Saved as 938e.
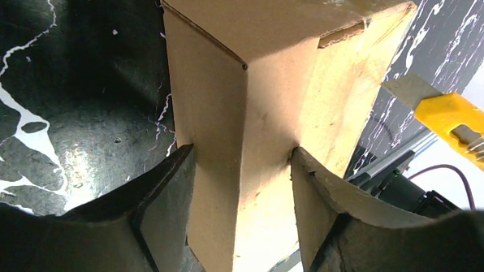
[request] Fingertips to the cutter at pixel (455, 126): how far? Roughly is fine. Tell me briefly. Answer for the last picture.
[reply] About 10 cm.
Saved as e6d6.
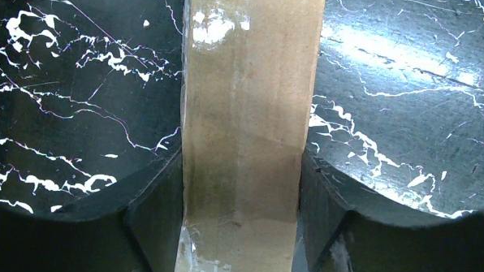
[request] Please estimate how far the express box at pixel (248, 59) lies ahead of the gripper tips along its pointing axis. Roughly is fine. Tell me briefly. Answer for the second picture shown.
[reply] The express box at pixel (248, 59): 1 cm.
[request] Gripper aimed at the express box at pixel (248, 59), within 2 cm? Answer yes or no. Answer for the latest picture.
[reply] no
